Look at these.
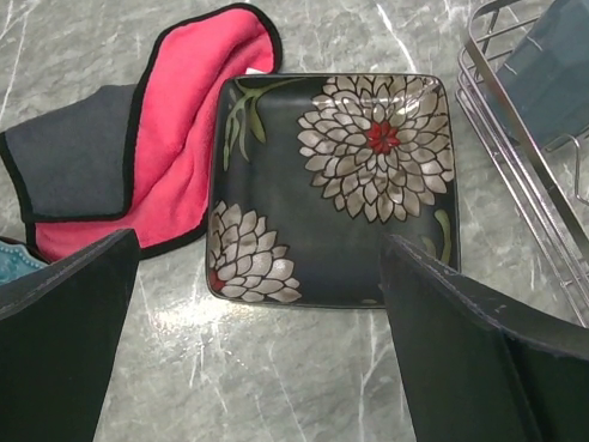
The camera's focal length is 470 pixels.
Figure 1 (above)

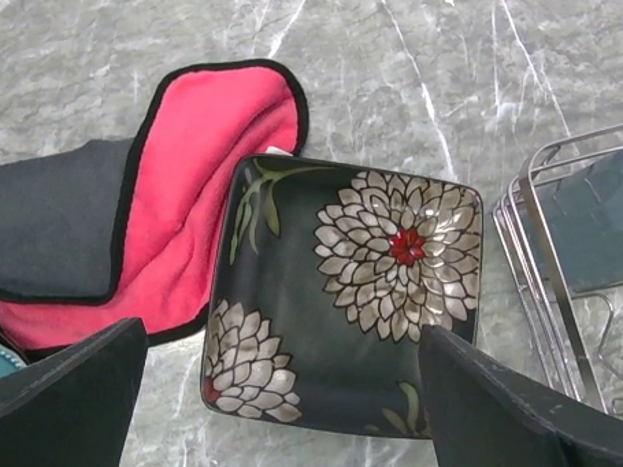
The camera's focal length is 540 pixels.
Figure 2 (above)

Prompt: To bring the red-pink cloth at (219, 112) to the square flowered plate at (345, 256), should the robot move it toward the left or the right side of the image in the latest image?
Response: right

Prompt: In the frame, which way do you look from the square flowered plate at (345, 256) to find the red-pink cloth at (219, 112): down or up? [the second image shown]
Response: up

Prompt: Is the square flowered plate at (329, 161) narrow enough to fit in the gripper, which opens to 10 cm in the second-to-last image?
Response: no

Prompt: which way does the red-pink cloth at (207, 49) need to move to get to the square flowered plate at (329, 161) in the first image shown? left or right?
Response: right

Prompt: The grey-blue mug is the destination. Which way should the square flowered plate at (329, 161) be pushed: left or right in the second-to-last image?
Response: right

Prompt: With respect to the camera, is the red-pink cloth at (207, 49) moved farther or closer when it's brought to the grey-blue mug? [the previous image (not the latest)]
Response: closer

